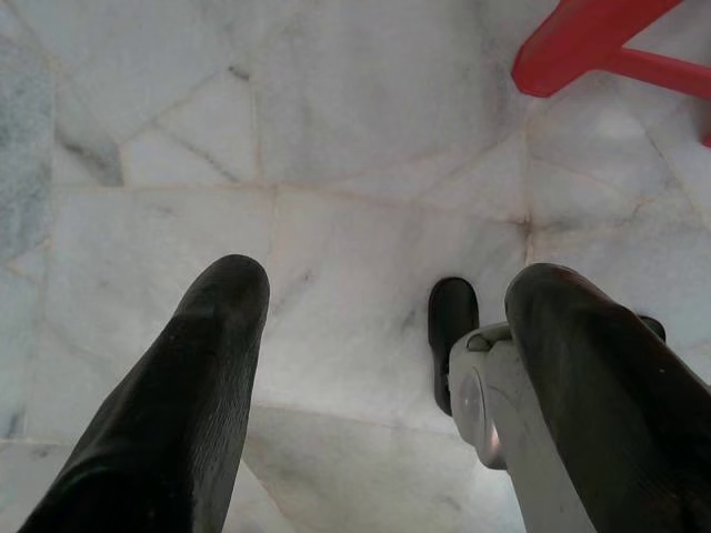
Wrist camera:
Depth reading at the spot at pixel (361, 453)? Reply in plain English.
It's roughly 0.648 m from the lens.
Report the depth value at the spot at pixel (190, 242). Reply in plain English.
Depth: 0.638 m.
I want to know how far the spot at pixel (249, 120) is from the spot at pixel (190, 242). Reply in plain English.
roughly 0.192 m
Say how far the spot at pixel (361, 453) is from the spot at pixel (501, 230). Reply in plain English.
Approximately 0.379 m.
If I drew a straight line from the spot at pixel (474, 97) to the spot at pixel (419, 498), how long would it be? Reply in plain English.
About 0.581 m.
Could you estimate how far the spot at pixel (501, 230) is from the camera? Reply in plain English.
It's 0.633 m away.
